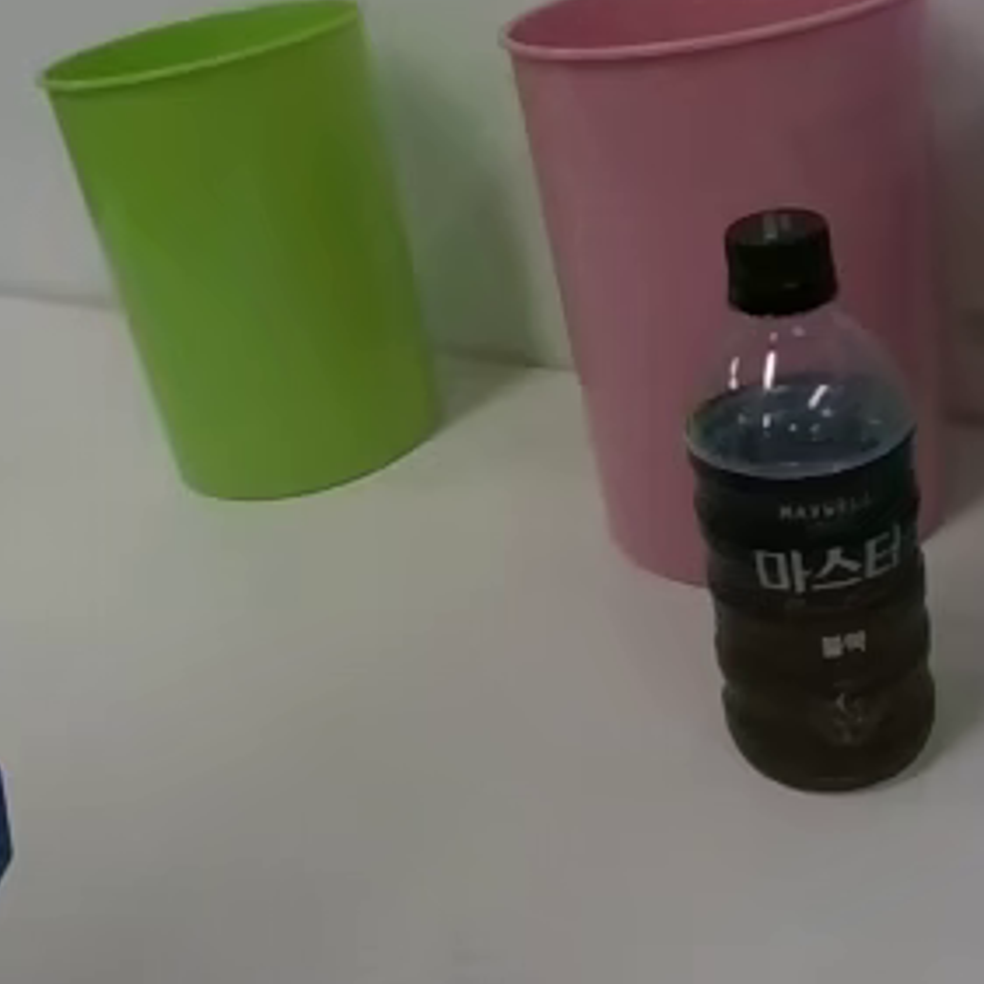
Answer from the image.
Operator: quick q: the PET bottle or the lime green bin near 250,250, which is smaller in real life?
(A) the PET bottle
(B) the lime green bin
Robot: A
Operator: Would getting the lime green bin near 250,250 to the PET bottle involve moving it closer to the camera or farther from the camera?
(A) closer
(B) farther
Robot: A
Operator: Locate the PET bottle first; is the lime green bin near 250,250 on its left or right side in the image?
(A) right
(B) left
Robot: B
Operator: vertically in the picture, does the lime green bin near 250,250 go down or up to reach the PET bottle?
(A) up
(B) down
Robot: B
